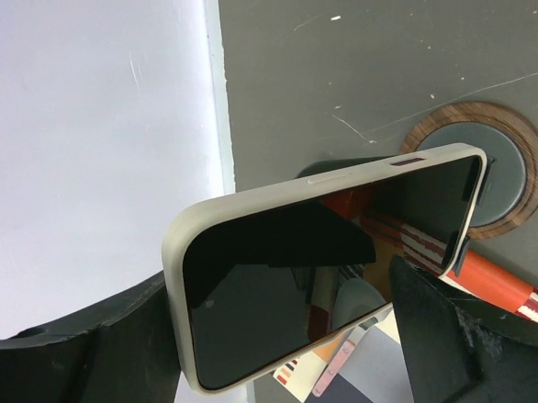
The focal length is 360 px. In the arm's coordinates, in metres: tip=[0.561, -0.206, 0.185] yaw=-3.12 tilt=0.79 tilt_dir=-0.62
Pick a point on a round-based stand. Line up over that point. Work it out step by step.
Round-based stand: pixel (516, 184)
Spot straight below the gripper: (431, 176)
Error right in the picture ≈ 0.053 m
Error up in the picture ≈ 0.007 m (as if seen from straight overhead; perspective puts the point's pixel below the landing spot)
Picture right, in the arm's axes = (cos(yaw), sin(yaw)) = (cos(-3.12), sin(-3.12)) = (-1.000, -0.022)
Picture up, in the arm's axes = (-sin(yaw), cos(yaw)) = (0.022, -1.000)
Move = error right · picture right + error up · picture up = 0.053 · (-1.000, -0.022) + 0.007 · (0.022, -1.000) = (-0.053, -0.008) m
New position = tip + move = (0.561, -0.206) + (-0.053, -0.008) = (0.508, -0.214) m
Distance to move = √((-0.053)² + (-0.008)²) = 0.054 m
Lined up to begin with (within 0.02 m)? 0.054 ≥ 0.02, so no
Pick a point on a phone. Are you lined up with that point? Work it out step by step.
Phone: pixel (259, 261)
Spot straight below the gripper: (431, 176)
Error right in the picture ≈ 0.015 m (as if seen from straight overhead; perspective puts the point's pixel left of the landing spot)
Error up in the picture ≈ 0.025 m (as if seen from straight overhead; perspective puts the point's pixel below the landing spot)
Picture right, in the arm's axes = (cos(yaw), sin(yaw)) = (cos(-3.12), sin(-3.12)) = (-1.000, -0.022)
Picture up, in the arm's axes = (-sin(yaw), cos(yaw)) = (0.022, -1.000)
Move = error right · picture right + error up · picture up = 0.015 · (-1.000, -0.022) + 0.025 · (0.022, -1.000) = (-0.014, -0.025) m
New position = tip + move = (0.561, -0.206) + (-0.014, -0.025) = (0.547, -0.231) m
Distance to move = √((-0.014)² + (-0.025)²) = 0.029 m
Lined up (within 0.02 m)? 0.029 ≥ 0.02, so no
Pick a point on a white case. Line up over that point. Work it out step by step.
White case: pixel (224, 208)
Spot straight below the gripper: (431, 176)
Error right in the picture ≈ 0.011 m (as if seen from straight overhead; perspective puts the point's pixel left of the landing spot)
Error up in the picture ≈ 0.043 m (as if seen from straight overhead; perspective puts the point's pixel below the landing spot)
Picture right, in the arm's axes = (cos(yaw), sin(yaw)) = (cos(-3.12), sin(-3.12)) = (-1.000, -0.022)
Picture up, in the arm's axes = (-sin(yaw), cos(yaw)) = (0.022, -1.000)
Move = error right · picture right + error up · picture up = 0.011 · (-1.000, -0.022) + 0.043 · (0.022, -1.000) = (-0.010, -0.043) m
New position = tip + move = (0.561, -0.206) + (-0.010, -0.043) = (0.551, -0.249) m
Distance to move = √((-0.010)² + (-0.043)²) = 0.044 m
Lined up to begin with (within 0.02 m)? 0.044 ≥ 0.02, so no
